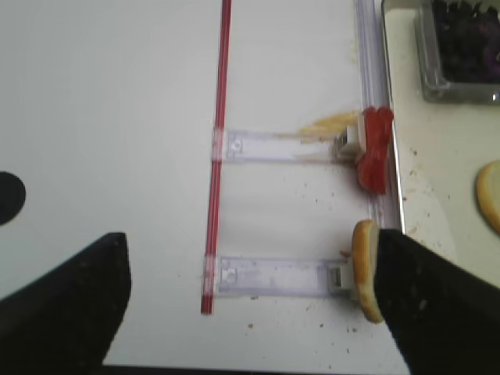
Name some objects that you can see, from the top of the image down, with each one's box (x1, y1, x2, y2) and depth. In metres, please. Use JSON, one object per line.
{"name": "red strip", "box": [201, 0, 231, 315], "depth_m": 0.366}
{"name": "dark purple food", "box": [432, 0, 500, 84], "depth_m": 0.432}
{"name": "clear plastic strip", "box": [354, 0, 405, 230], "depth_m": 0.393}
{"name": "gray metal tray", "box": [381, 0, 500, 285], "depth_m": 0.414}
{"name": "red plastic piece", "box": [357, 107, 394, 195], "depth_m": 0.355}
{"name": "clear plastic strip", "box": [212, 129, 352, 163], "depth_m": 0.414}
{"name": "bread slice", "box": [352, 220, 384, 323], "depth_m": 0.313}
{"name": "clear plastic strip", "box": [216, 256, 353, 298], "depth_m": 0.372}

